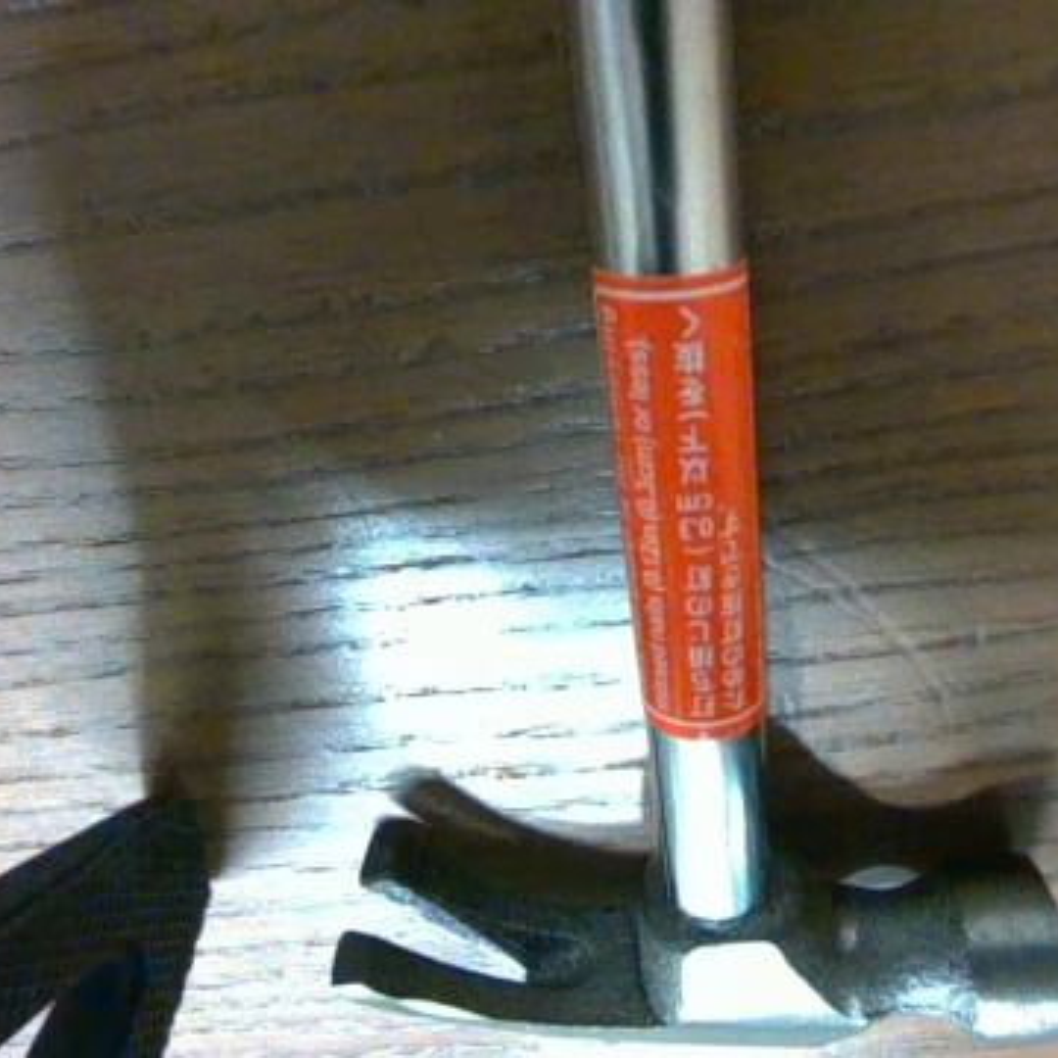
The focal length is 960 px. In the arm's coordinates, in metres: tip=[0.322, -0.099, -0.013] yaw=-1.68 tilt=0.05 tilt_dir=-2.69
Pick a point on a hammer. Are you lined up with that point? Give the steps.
Hammer: pixel (697, 941)
Going straight down, the gripper lands at: (633, 875)
Error right in the picture ≈ 0.006 m
Error up in the picture ≈ 0.003 m
Picture right, in the arm's axes = (cos(yaw), sin(yaw)) = (cos(-1.68), sin(-1.68)) = (-0.109, -0.994)
Picture up, in the arm's axes = (-sin(yaw), cos(yaw)) = (0.994, -0.109)
Move = error right · picture right + error up · picture up = 0.006 · (-0.109, -0.994) + 0.003 · (0.994, -0.109) = (0.002, -0.006) m
Goal = tip + move = (0.322, -0.099) + (0.002, -0.006) = (0.324, -0.105) m
Distance to move = √(0.002² + (-0.006)²) = 0.006 m
Lined up (within 0.02 m)? 0.006 < 0.02, so yes
